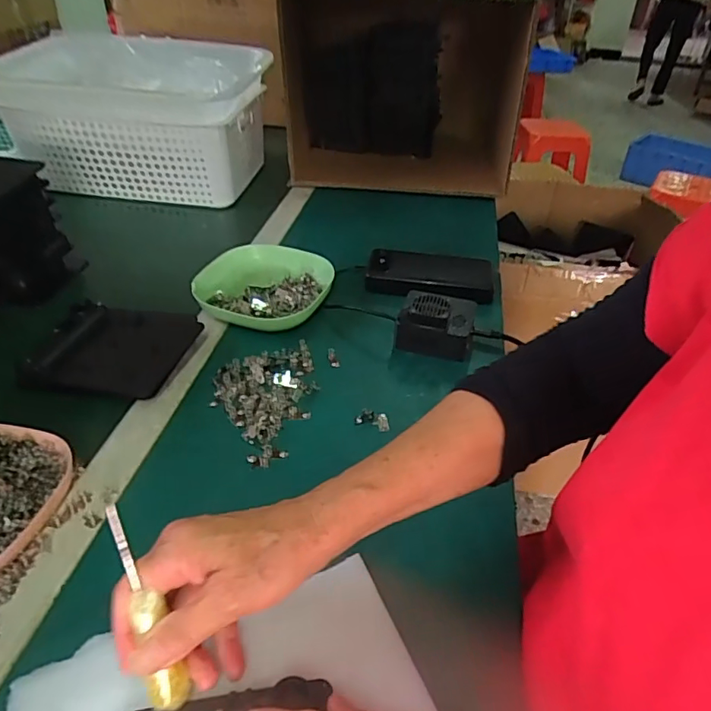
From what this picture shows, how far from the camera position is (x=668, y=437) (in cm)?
22.9

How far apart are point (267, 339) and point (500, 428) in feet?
1.019

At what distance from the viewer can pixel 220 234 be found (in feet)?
2.902

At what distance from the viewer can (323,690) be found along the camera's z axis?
28.2cm

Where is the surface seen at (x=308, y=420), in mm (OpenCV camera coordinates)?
(-42, 60, 478)

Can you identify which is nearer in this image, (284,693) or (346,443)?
(284,693)

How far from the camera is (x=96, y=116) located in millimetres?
774

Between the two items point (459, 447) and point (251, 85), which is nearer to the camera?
point (459, 447)

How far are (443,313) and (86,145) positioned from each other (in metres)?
0.606

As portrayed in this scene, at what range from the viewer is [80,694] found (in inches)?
11.22

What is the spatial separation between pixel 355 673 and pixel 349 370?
0.964 feet

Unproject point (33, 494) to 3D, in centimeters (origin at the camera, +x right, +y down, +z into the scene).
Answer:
(-23.8, 10.4, 40.2)

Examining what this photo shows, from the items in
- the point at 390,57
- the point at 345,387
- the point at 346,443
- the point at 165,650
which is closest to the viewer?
the point at 165,650

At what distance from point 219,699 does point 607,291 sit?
3.015ft

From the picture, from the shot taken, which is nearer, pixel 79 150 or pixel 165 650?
pixel 165 650

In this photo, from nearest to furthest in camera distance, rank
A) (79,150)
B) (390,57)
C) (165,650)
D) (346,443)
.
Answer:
(165,650), (346,443), (79,150), (390,57)

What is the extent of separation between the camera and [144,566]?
0.886 ft

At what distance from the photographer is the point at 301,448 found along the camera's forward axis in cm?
45.0

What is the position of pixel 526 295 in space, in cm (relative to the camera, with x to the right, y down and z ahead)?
(31.7, -11.0, 96.9)

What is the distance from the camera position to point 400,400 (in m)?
0.494

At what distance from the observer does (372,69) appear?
96.6 centimetres

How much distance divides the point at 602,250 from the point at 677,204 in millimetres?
517

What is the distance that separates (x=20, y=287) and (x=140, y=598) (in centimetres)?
48.3
